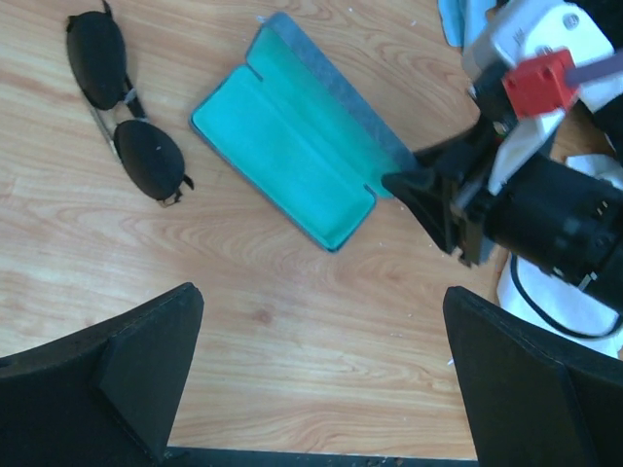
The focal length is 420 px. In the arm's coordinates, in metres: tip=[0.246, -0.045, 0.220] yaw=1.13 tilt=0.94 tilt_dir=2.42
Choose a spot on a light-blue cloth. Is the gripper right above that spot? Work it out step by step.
Light-blue cloth: at (455, 23)
Spot straight below the gripper: (237, 261)
Offset right in the picture ≈ 0.202 m
Offset up in the picture ≈ 0.231 m
Picture right, in the arm's axes = (cos(yaw), sin(yaw)) = (cos(1.13), sin(1.13)) = (0.427, 0.904)
Picture up, in the arm's axes = (-sin(yaw), cos(yaw)) = (-0.904, 0.427)
Move = offset right × picture right + offset up × picture up = 0.202 × (0.427, 0.904) + 0.231 × (-0.904, 0.427) = (-0.123, 0.281) m
Goal = tip + move = (0.246, -0.045) + (-0.123, 0.281) = (0.123, 0.236) m
Distance to move = √((-0.123)² + 0.281²) = 0.307 m
Lined up (within 0.02 m)? 0.307 ≥ 0.02, so no
